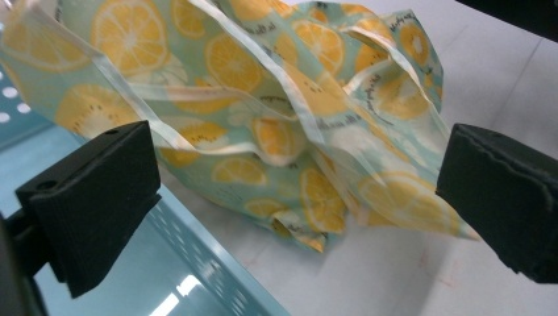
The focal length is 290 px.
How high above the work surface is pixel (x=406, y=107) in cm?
around 6.1 centimeters
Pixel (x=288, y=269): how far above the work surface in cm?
around 0.0 centimeters
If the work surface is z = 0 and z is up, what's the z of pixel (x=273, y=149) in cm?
around 5.8 centimeters
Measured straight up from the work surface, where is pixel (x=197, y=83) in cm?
around 8.2 centimeters
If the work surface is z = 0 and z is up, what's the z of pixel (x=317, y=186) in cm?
around 3.8 centimeters
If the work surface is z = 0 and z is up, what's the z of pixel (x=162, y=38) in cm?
around 10.1 centimeters
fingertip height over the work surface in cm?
around 12.0 centimeters
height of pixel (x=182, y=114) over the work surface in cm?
around 7.2 centimeters
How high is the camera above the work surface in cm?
around 20.6 centimeters
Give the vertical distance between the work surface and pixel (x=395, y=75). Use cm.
around 7.0 centimeters
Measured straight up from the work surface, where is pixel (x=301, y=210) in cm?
around 2.8 centimeters
